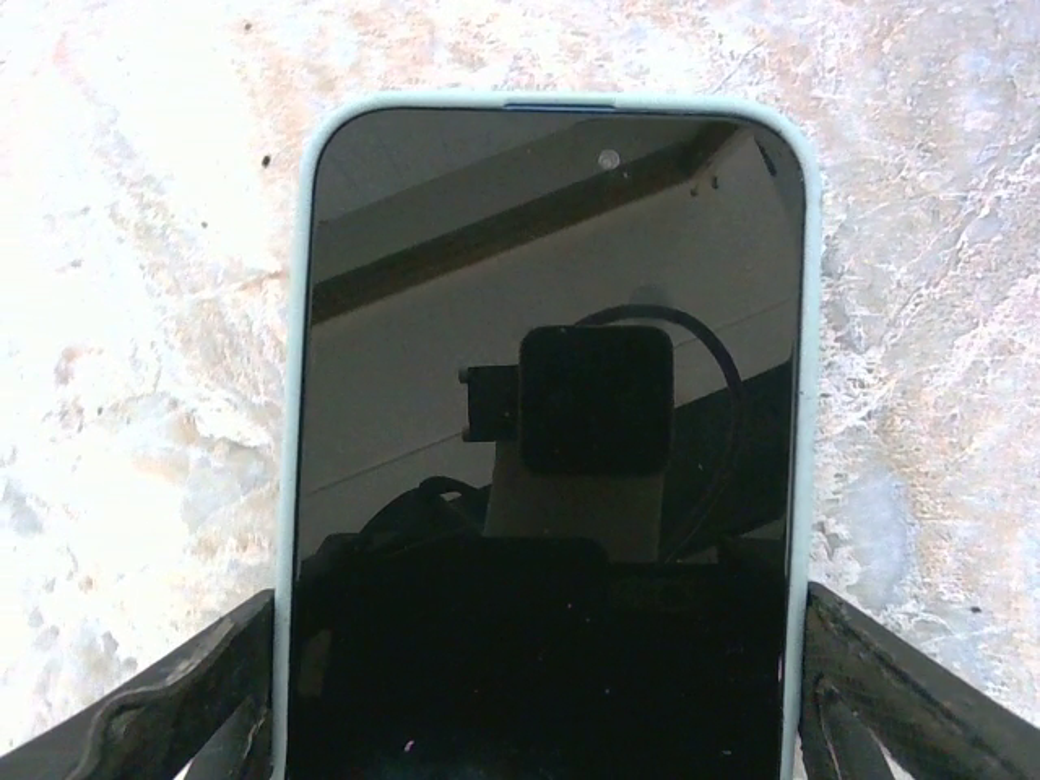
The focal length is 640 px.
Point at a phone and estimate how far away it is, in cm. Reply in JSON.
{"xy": [546, 483], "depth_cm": 9.1}
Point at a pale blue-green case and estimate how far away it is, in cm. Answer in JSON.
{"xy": [662, 104], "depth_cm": 9.7}
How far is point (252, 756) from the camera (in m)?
0.082
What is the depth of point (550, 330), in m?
0.094
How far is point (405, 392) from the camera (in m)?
0.094
